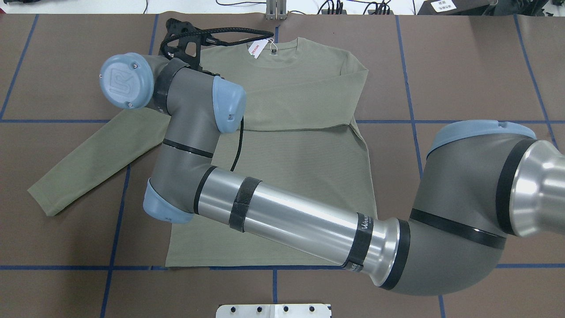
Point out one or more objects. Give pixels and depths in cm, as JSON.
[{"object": "olive green long-sleeve shirt", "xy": [301, 127], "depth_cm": 88.8}, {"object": "white base plate", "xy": [277, 310], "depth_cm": 70.4}, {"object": "aluminium frame post", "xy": [276, 9], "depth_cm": 99.0}]
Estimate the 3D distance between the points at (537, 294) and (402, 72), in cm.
68.3
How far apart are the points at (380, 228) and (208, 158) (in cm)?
25.9
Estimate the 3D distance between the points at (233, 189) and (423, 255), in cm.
25.5
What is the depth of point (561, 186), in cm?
30.8
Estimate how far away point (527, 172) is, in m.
0.326
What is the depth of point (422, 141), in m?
0.883
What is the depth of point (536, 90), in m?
0.943
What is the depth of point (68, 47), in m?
0.980
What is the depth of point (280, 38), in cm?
101.0
